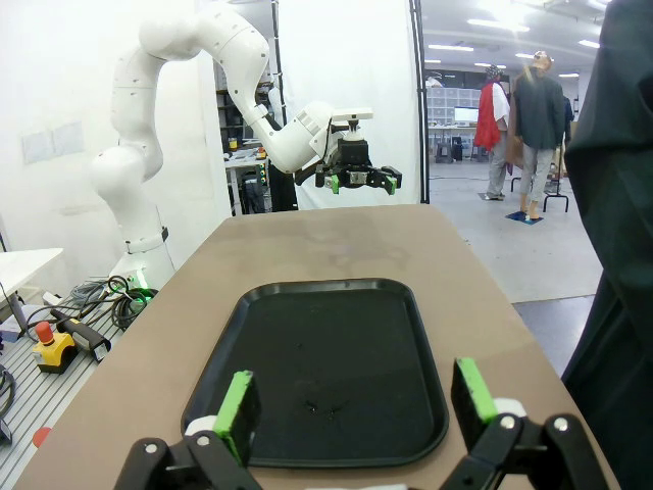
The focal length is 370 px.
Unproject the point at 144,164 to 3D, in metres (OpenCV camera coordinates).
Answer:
(-0.432, -0.215, 0.772)

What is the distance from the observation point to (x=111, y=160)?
0.672 m

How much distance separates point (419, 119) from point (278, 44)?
1068 mm

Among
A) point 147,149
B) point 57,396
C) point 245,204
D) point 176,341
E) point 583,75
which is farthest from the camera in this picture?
point 583,75

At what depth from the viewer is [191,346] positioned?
1.537ft

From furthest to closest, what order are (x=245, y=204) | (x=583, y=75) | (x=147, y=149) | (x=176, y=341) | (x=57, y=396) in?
(x=583, y=75) > (x=245, y=204) > (x=147, y=149) > (x=57, y=396) > (x=176, y=341)

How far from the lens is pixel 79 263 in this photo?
207.7 centimetres

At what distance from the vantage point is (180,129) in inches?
66.97

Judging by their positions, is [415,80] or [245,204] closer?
[415,80]

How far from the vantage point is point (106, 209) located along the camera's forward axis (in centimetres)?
193.2

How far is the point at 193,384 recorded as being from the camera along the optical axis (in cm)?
39.9

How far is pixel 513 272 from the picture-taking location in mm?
2516

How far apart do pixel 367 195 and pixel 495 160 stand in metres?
2.629

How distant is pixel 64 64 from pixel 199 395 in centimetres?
226.0

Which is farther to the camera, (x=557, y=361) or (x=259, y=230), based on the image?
(x=557, y=361)

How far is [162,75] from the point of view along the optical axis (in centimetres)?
158.2

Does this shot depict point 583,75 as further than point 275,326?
Yes

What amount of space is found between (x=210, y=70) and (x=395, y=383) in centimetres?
184.9

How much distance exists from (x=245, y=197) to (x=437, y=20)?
4.318m

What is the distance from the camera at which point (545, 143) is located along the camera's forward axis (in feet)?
10.724

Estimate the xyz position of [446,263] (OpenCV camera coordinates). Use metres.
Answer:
(0.219, 0.015, 0.644)

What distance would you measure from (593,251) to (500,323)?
10.392ft

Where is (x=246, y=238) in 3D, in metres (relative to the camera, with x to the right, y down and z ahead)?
(-0.186, -0.040, 0.831)
